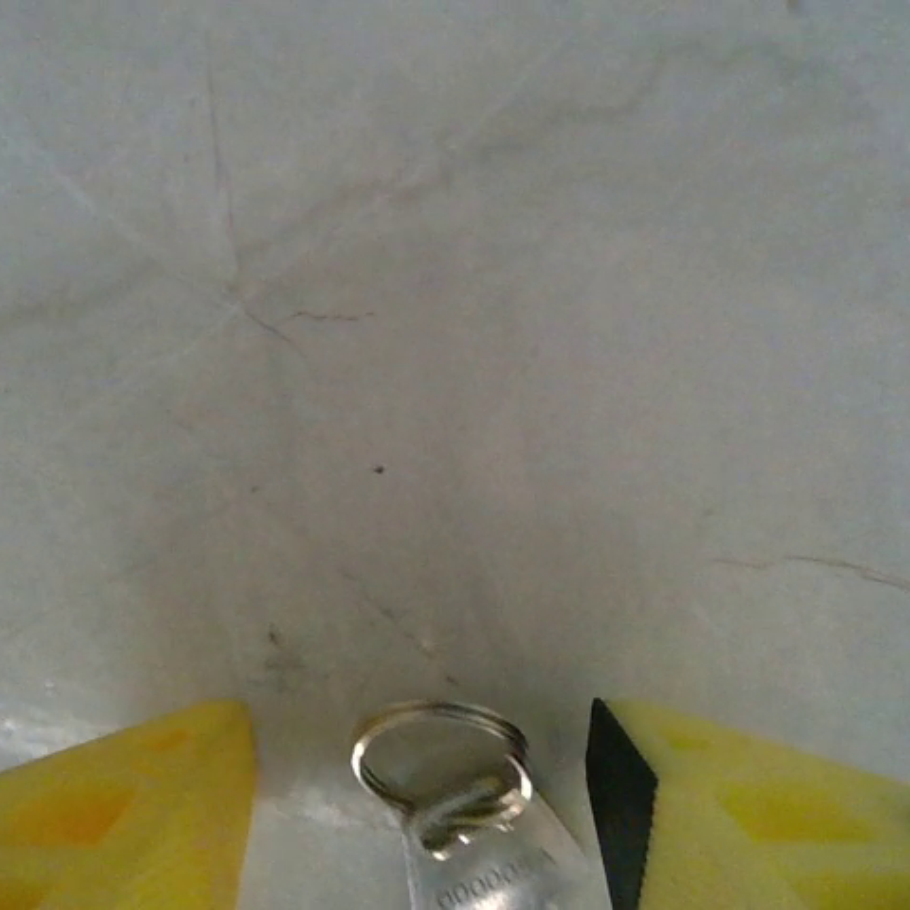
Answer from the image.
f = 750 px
Per the wrist feed, pointing the jaws at the key at [465, 835] needs a move down.
Taken left-right from the claw, the key at [465, 835] is located 0.6 cm to the right.
